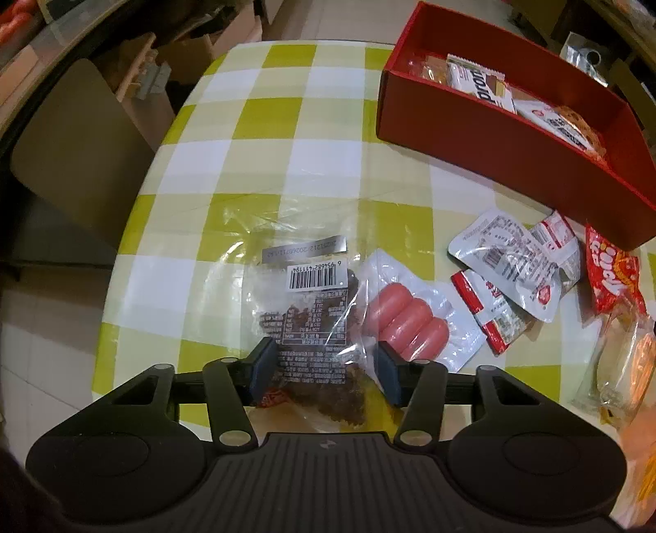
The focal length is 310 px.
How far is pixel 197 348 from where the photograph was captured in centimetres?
18.0

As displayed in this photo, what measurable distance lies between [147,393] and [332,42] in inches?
14.75

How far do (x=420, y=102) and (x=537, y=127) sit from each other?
83 mm

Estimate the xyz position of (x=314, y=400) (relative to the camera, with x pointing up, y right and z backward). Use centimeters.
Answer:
(-6.2, -0.6, -14.7)

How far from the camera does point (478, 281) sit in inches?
7.30

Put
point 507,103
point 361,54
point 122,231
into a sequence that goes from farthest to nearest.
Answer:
point 361,54 > point 122,231 > point 507,103

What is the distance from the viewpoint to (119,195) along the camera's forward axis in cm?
22.1

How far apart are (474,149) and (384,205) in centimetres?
8.3

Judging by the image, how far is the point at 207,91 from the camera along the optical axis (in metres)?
0.255

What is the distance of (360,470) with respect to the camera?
50mm

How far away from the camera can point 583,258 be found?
0.607 ft

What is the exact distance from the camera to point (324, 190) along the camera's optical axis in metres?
0.211

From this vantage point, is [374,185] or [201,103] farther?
[201,103]

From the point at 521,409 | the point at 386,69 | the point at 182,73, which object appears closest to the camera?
the point at 521,409

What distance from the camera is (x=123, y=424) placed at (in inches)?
2.17

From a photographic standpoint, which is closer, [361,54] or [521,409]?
[521,409]

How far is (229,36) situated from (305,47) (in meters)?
0.271

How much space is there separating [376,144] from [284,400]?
0.639 ft

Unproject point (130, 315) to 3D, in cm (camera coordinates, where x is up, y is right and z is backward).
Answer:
(-2.7, -14.0, -18.6)

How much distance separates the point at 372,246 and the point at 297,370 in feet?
0.308

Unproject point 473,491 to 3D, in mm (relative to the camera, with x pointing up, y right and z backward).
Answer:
(-39, 26, -41)

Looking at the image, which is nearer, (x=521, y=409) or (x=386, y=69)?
(x=521, y=409)

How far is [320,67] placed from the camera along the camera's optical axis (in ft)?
0.853
